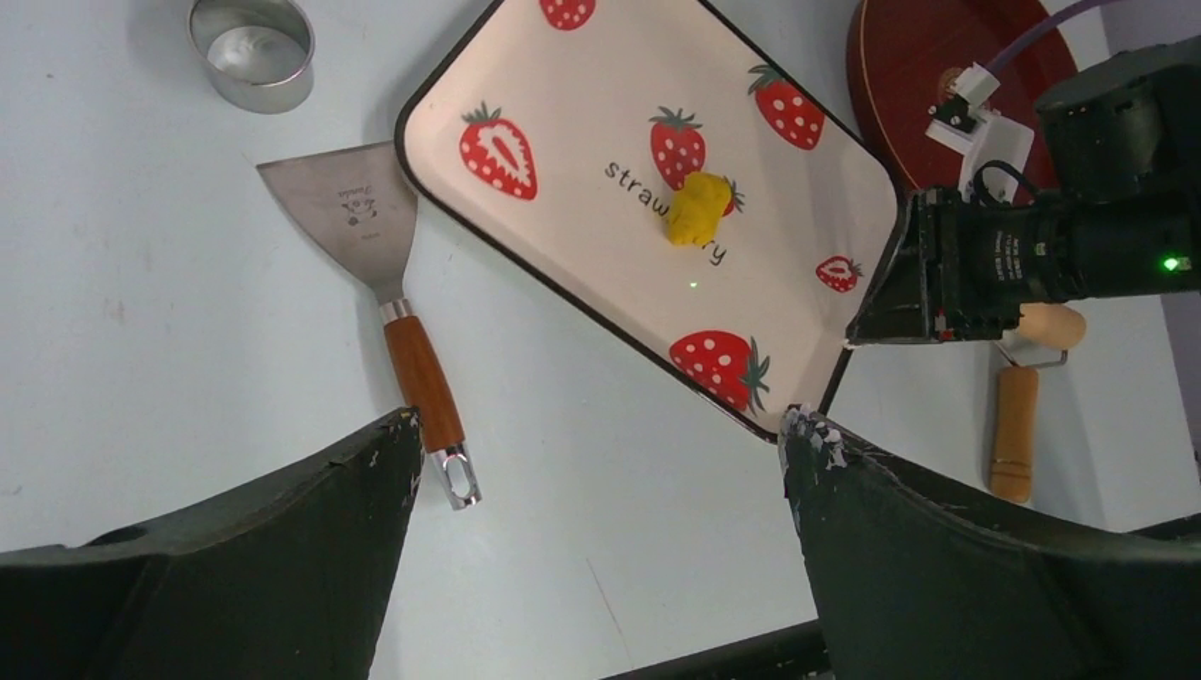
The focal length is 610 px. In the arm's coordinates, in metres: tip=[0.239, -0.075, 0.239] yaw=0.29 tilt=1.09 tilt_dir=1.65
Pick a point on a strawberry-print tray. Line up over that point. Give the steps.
Strawberry-print tray: at (594, 98)
Spot straight below the gripper: (466, 437)
Offset right in the picture ≈ 0.082 m
Offset up in the picture ≈ 0.237 m
Picture right, in the arm's axes = (cos(yaw), sin(yaw)) = (cos(0.29), sin(0.29)) = (0.958, 0.286)
Picture up, in the arm's axes = (-sin(yaw), cos(yaw)) = (-0.286, 0.958)
Move = offset right × picture right + offset up × picture up = 0.082 × (0.958, 0.286) + 0.237 × (-0.286, 0.958) = (0.011, 0.250) m
Target = tip + move = (0.239, -0.075) + (0.011, 0.250) = (0.250, 0.175) m
Length of the move = √(0.011² + 0.250²) = 0.250 m
Lined up to begin with (within 0.02 m)? 0.250 ≥ 0.02, so no
